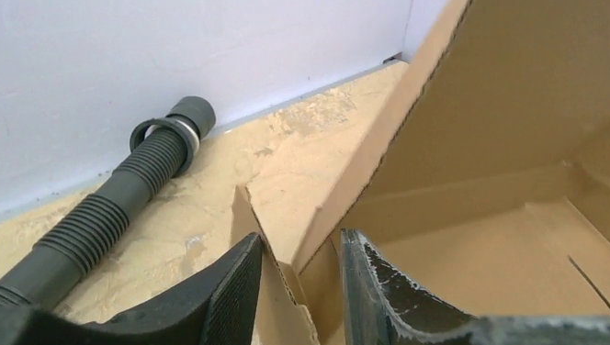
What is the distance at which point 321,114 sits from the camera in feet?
1.933

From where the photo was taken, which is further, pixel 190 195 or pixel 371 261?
pixel 190 195

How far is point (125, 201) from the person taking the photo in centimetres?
36.8

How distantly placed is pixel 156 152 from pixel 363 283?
1.196 ft

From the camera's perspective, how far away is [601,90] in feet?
0.798

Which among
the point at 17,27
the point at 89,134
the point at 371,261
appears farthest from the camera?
the point at 89,134

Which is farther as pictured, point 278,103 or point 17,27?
point 278,103

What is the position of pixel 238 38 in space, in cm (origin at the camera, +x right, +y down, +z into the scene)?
(-8.9, -18.0, 53.3)

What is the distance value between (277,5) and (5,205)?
404mm

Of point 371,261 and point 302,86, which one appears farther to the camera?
point 302,86

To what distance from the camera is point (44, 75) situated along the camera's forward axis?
39.9 centimetres

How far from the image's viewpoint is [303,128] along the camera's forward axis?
0.552 m

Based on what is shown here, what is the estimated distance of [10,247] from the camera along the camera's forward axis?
37.2cm

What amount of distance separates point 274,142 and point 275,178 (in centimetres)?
7.5

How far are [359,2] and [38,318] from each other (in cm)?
71.0

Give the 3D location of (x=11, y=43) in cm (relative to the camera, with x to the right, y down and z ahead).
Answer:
(-26.6, -11.7, 37.0)

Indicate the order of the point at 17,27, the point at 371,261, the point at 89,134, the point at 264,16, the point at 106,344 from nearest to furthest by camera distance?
1. the point at 106,344
2. the point at 371,261
3. the point at 17,27
4. the point at 89,134
5. the point at 264,16

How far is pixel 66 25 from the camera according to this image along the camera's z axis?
39.2 centimetres

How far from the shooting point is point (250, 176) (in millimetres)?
466

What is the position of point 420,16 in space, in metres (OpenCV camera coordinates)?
(0.231, -0.313, 0.772)

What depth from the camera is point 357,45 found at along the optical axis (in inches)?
28.15

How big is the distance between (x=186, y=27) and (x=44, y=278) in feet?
1.025

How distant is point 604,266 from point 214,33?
496 mm
